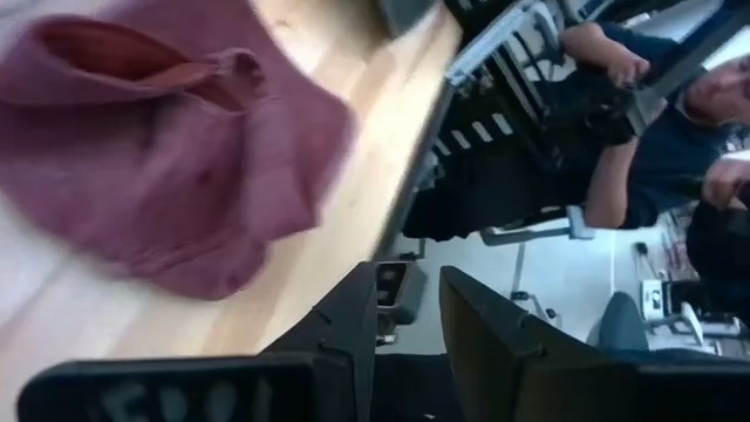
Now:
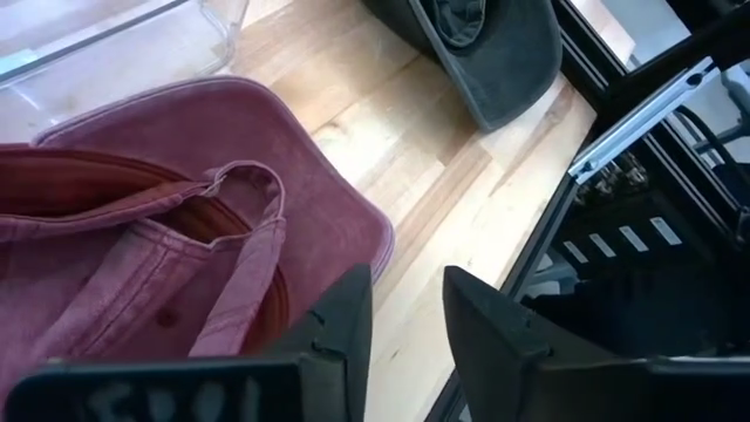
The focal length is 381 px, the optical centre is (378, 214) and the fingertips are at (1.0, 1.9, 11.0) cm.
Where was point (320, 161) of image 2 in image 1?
[284, 53]
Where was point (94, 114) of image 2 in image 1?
out of view
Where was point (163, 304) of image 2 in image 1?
[209, 160]
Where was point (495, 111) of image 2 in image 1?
[399, 20]
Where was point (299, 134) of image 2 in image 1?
[266, 28]
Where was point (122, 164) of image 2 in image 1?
[145, 42]
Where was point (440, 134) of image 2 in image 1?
[361, 38]
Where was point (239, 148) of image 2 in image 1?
[224, 35]
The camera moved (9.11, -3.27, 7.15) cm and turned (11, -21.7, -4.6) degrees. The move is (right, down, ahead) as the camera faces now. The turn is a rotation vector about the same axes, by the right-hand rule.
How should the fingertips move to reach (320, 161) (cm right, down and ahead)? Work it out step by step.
In image 1: (284, 53)
Lens distortion: small
Corrected for the turn = (284, 53) rotated by (-11, 21.7, 4.6) degrees = (441, 135)
Disparity in x = 441 - 320 = 121 px
Pixels from centre = 441 - 378 = 63 px
Depth = (focal length * move right - pixels from centre * move ahead) / disparity = (381 * 9.11 - 63 * 7.15) / 121 = (3470.91 - 450.45) / 121 = 3020.46 / 121 = 25.0 cm
Right of the camera = (x - centre x) * depth / focal length = (320 - 378) * 25.0 / 381 = -3.8 cm
Down from the camera = (y - centre y) * depth / focal length = (161 - 214) * 25.0 / 381 = -3.5 cm
Offset = (right, down, depth) - fingertips = (-3.8, -3.5, 25.0) - (1.0, 1.9, 11.0) = (-4.8, -5.4, 14.0) cm
Would the fingertips close on that exact spot? no
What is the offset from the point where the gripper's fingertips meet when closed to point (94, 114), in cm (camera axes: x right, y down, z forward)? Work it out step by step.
In image 1: out of view, so can't triangulate
Depth: about 16.8 cm
Right of the camera: about -12.7 cm
Down from the camera: about -4.5 cm
Offset = (right, down, depth) - fingertips = (-12.7, -4.5, 16.8) - (1.0, 1.9, 11.0) = (-13.7, -6.4, 5.8) cm
Would the fingertips close on that exact spot? no
